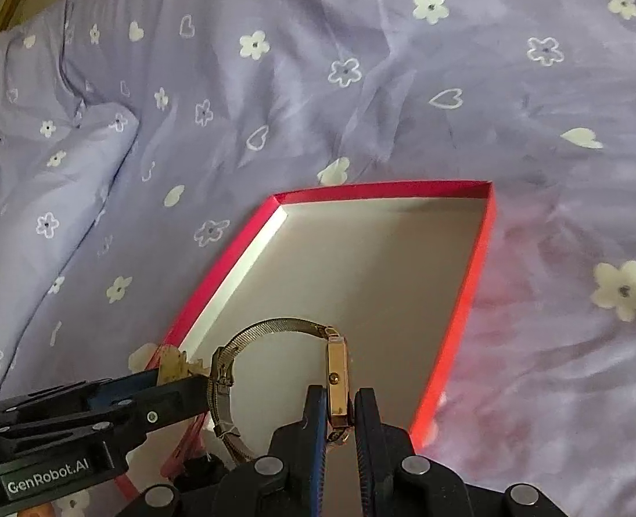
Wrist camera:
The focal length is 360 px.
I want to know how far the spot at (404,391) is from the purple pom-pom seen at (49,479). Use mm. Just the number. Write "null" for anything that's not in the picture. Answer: null
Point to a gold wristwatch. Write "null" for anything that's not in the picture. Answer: (336,376)
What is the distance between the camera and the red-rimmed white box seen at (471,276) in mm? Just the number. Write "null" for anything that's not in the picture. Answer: 183
